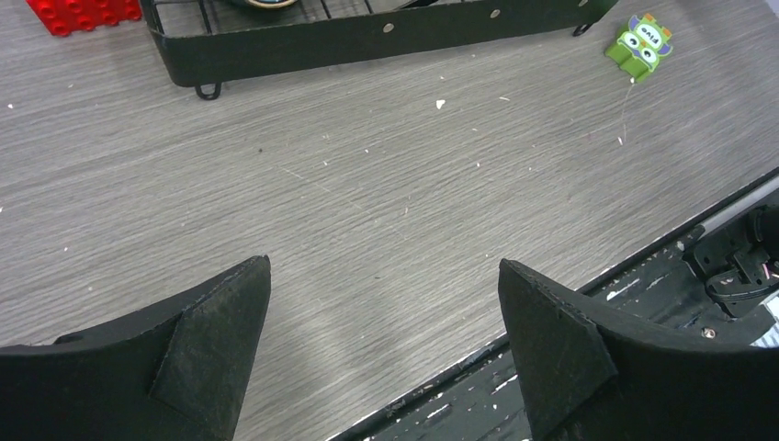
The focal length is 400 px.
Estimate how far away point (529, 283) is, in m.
0.118
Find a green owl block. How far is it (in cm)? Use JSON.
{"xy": [642, 48], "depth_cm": 40.0}
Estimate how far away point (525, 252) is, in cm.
32.0
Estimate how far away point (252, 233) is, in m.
0.274
